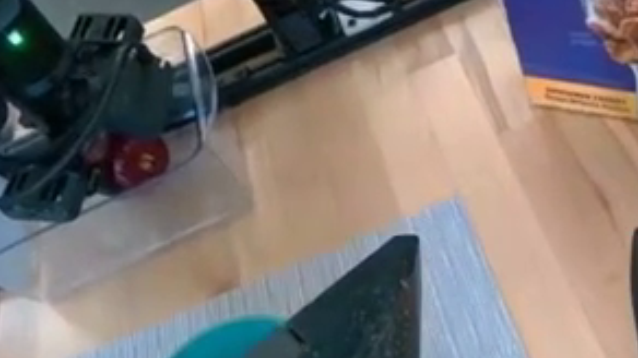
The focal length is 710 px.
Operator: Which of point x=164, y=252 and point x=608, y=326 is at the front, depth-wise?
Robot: point x=608, y=326
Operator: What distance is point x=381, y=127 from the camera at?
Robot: roughly 63.0 cm
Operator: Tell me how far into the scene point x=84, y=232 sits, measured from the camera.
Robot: roughly 62.4 cm
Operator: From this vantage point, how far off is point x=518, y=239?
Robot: roughly 51.1 cm
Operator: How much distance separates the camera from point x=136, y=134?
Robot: roughly 57.2 cm
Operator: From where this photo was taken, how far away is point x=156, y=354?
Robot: roughly 59.5 cm
